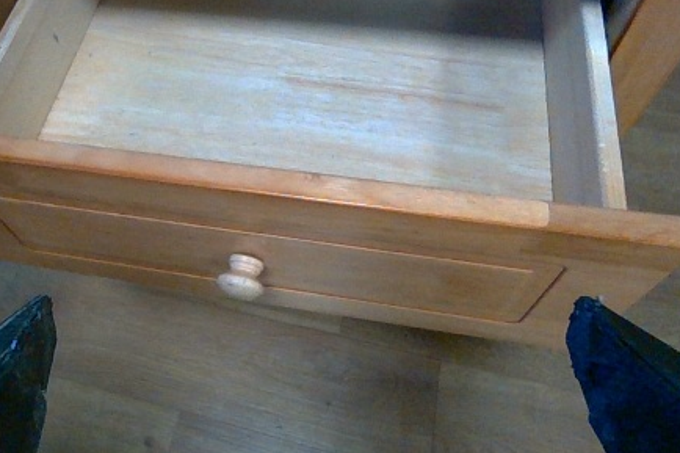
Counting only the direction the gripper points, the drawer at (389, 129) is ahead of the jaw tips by 29.2cm.
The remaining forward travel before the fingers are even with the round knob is 16.7cm.
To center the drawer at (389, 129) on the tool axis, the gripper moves 8.3cm to the right and 11.0cm down.
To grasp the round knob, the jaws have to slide left.
